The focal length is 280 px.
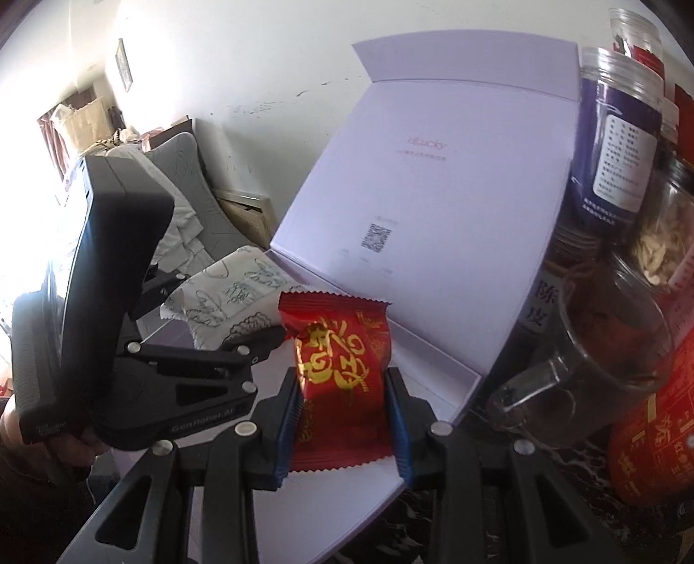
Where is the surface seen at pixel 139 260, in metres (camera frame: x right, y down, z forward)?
(-0.062, -0.007, 0.068)

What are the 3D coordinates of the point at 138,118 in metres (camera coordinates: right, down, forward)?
(-1.368, -1.120, 1.275)

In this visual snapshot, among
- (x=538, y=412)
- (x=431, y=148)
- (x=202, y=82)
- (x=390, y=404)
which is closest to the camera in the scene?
(x=390, y=404)

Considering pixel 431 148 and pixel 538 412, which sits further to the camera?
pixel 431 148

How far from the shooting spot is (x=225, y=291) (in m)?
0.170

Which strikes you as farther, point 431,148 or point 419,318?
point 431,148

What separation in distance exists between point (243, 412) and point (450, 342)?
0.120 m

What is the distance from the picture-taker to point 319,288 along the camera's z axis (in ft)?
0.778

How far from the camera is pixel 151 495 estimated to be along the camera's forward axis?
40 mm

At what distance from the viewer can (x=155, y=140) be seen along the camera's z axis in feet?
2.320

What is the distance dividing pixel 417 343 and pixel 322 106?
1.481 feet

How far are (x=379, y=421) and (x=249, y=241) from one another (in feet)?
2.794

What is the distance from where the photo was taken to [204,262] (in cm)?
75.9

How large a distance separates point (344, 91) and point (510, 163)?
1.134 ft

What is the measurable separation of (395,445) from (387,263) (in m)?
0.129

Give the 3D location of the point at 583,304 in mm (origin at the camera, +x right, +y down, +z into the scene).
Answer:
(167, 12, 149)

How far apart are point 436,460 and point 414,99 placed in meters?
0.272

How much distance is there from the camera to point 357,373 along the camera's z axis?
9.9cm

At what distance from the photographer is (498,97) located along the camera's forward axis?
0.173m

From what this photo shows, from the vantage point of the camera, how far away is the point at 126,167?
6.7 cm

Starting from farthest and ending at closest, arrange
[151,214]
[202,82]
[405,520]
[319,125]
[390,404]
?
[202,82] → [319,125] → [405,520] → [390,404] → [151,214]

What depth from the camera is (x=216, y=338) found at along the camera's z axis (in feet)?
0.494

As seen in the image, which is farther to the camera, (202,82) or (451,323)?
(202,82)
